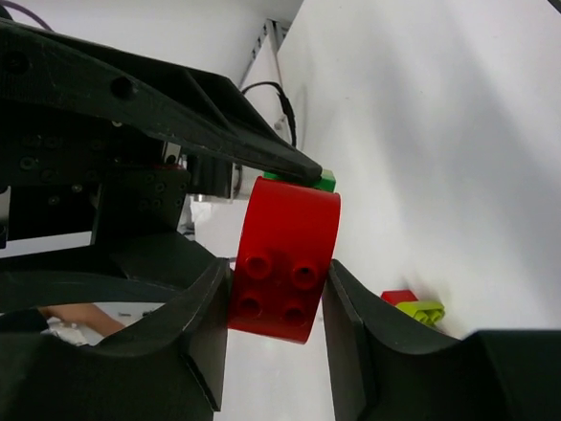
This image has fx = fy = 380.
Q: distance between point (248, 0) and point (260, 78) in centimeters? No need to be exact.
14
Between point (190, 75) and point (155, 218), which is nearer the lens?
point (190, 75)
Guess how far point (72, 325) is from the lens. Use centimeters. No need to be exact.
104
